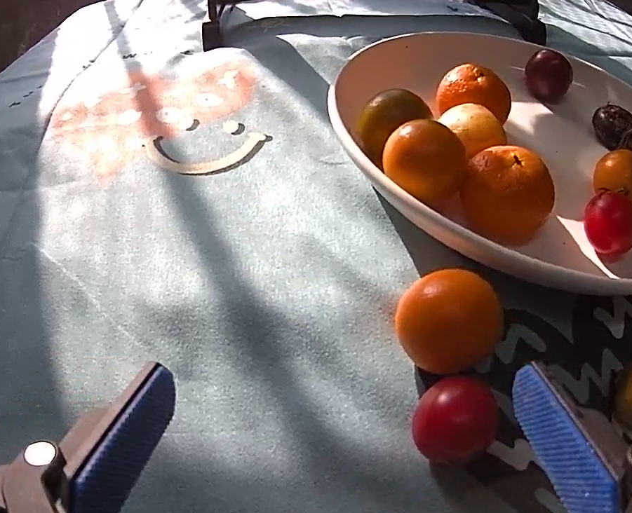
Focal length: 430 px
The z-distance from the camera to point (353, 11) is 41.8 cm.
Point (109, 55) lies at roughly 35.0 cm from the camera.
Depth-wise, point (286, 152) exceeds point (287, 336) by 7.6 cm.
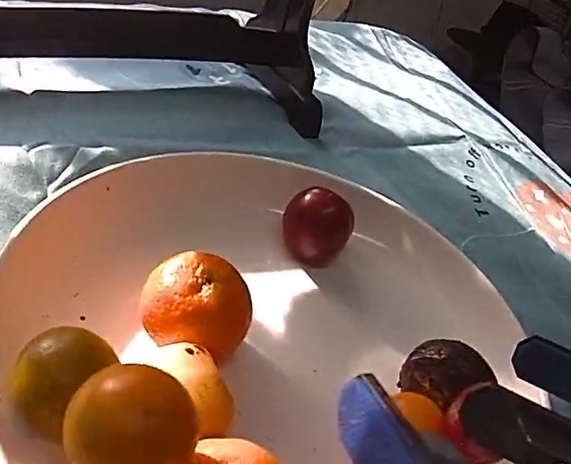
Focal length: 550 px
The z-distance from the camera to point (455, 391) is 20.9 cm.
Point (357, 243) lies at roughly 31.5 cm from the camera.
